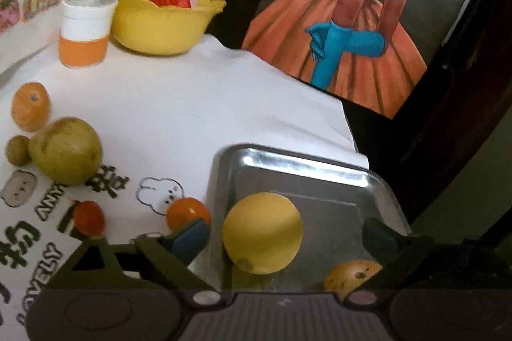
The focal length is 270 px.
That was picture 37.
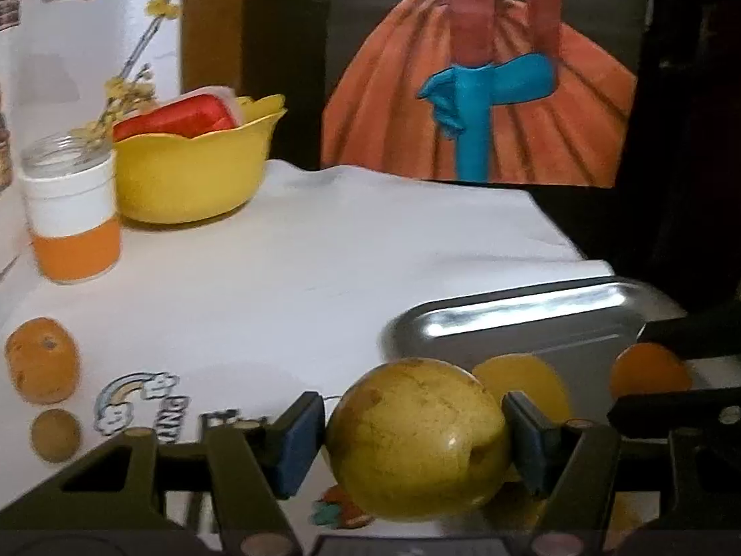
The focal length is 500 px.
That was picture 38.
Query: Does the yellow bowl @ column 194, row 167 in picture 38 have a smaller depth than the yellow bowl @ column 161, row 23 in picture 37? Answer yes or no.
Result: No.
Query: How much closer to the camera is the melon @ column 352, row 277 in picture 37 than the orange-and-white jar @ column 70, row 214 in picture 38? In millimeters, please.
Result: 135 mm.
